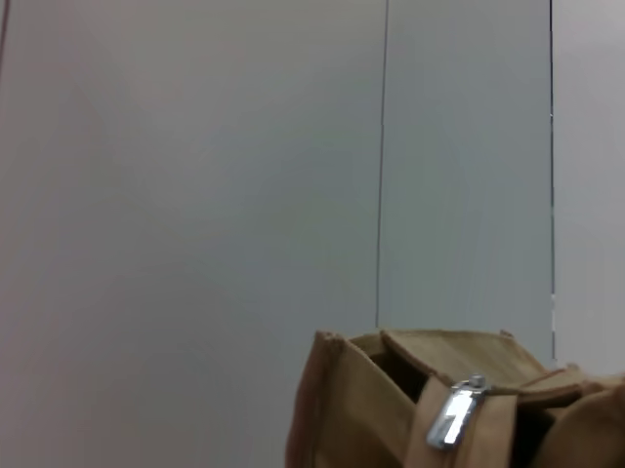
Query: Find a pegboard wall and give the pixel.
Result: I can't answer that: there isn't a pegboard wall in the photo.
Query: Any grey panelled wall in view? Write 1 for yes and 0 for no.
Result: 1
